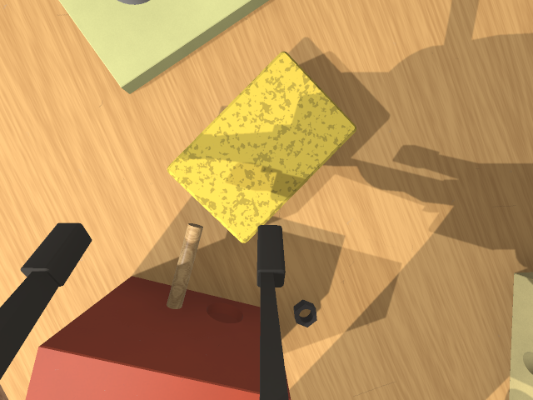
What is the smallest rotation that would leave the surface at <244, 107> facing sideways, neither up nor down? 90 deg
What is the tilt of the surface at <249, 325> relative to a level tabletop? 90 deg
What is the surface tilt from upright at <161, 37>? 90 deg
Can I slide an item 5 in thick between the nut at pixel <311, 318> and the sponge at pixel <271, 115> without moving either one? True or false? False
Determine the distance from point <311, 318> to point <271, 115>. 6 in
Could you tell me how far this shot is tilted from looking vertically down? 5 deg
